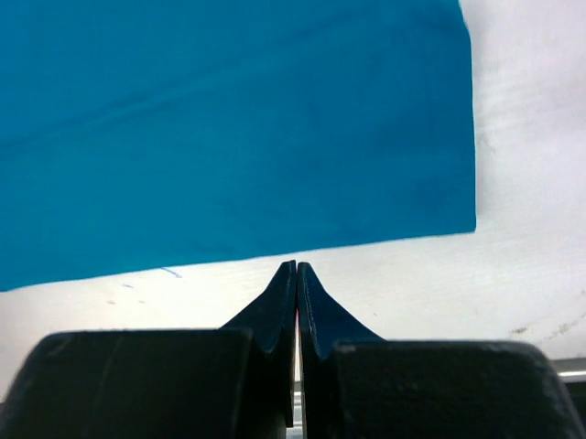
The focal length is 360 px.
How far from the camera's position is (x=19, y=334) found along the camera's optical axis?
36.4 cm

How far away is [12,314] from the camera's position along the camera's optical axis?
35.0cm

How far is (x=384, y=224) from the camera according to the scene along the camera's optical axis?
22.4 cm

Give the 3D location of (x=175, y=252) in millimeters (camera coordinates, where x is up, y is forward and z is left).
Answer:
(-20, 266, 92)

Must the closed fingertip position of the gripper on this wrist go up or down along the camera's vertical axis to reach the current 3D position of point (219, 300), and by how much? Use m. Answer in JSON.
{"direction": "down", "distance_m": 0.042}

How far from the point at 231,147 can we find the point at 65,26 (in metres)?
0.117

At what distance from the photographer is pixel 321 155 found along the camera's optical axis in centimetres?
21.0

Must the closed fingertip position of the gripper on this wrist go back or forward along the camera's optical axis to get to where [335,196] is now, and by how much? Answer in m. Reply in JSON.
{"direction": "forward", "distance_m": 0.071}

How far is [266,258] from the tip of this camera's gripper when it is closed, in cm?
10.9

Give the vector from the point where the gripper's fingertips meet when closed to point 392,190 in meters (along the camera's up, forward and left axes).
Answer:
(0.038, 0.063, -0.055)

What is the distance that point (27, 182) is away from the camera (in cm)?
26.5

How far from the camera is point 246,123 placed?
8.34 inches

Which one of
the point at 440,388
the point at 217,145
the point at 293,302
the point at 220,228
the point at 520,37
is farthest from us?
the point at 220,228

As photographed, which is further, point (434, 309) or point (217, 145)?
point (434, 309)

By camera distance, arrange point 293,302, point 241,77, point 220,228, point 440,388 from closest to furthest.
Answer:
point 440,388
point 293,302
point 241,77
point 220,228

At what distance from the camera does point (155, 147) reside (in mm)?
232

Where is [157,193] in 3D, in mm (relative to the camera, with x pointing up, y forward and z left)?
(22, 247, 99)

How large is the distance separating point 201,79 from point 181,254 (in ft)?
0.410

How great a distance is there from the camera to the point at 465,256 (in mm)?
225

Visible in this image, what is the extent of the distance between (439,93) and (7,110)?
273mm

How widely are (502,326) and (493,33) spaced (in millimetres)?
184

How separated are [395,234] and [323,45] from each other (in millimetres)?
117

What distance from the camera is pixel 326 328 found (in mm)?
78

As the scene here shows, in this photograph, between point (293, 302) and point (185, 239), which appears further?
point (185, 239)

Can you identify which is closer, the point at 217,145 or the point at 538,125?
the point at 538,125

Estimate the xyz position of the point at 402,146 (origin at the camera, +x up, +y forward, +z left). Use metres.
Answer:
(0.043, 0.199, -0.056)

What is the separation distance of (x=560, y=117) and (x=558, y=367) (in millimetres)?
174
